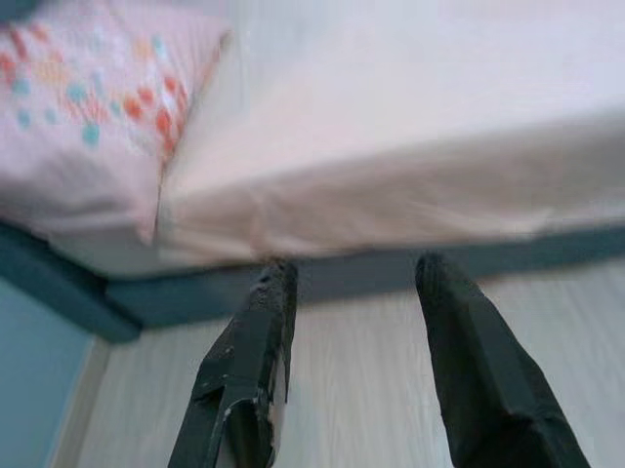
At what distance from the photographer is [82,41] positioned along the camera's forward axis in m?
0.673

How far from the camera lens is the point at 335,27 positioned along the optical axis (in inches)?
34.91

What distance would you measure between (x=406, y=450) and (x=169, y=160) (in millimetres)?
679

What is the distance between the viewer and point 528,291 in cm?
88.1

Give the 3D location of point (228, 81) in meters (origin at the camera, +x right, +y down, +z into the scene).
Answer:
(-0.187, -0.315, 0.835)

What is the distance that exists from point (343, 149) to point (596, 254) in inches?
25.66

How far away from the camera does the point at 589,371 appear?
74.8cm

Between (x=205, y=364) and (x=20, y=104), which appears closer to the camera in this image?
(x=205, y=364)

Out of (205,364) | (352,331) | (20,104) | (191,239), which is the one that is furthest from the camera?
(352,331)

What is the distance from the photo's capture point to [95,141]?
59.4 centimetres

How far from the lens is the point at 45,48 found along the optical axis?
0.634 metres

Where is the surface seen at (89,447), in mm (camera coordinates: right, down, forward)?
(-493, 468, 855)

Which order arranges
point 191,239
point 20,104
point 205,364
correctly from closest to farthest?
point 205,364 → point 20,104 → point 191,239

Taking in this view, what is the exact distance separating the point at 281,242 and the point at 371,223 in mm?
168

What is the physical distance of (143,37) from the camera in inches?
29.29

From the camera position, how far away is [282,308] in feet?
0.273

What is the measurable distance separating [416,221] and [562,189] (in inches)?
9.66

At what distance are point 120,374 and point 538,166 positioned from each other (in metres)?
0.984

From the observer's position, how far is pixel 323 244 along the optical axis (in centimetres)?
74.9

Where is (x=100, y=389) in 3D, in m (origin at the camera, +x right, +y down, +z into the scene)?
(-0.512, 0.374, 0.932)

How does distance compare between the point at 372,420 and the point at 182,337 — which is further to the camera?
the point at 182,337

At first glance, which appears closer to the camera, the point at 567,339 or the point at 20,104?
the point at 20,104

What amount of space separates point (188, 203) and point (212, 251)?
120 mm
